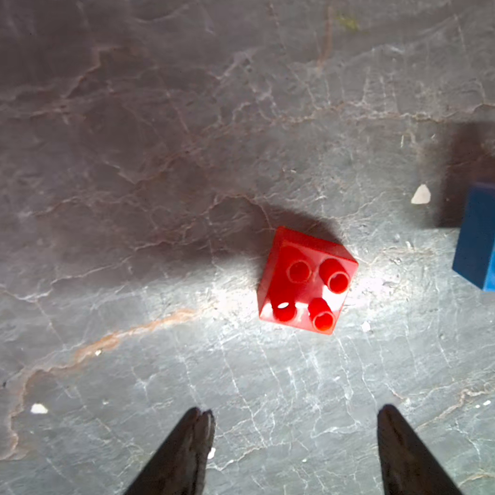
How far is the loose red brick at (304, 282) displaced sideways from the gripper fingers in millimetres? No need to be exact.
5 millimeters right.
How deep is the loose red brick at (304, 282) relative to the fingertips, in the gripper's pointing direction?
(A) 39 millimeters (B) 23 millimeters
(A) 39 millimeters
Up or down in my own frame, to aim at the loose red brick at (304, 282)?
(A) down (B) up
(B) up
